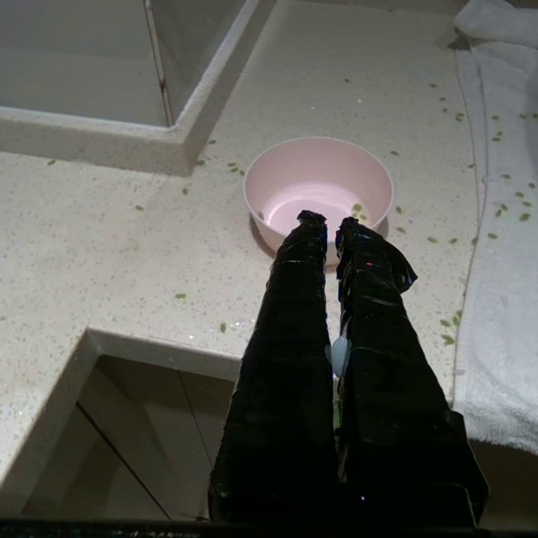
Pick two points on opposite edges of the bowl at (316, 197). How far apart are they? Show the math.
Real size ≈ 12.5 cm
Edge pixels: (245, 179), (386, 215)
Size in pixels = √((386 − 245)² + (215 − 179)²) = 146 px
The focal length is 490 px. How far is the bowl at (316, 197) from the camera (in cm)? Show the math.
Distance from the camera = focal length × real size / size in pixels = 490 × 12.5 / 146 = 42.0 cm
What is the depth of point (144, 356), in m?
0.38
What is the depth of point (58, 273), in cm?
39.6
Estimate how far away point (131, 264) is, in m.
0.40
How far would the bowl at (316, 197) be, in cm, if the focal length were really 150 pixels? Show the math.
Distance from the camera = focal length × real size / size in pixels = 150 × 12.5 / 146 = 12.8 cm
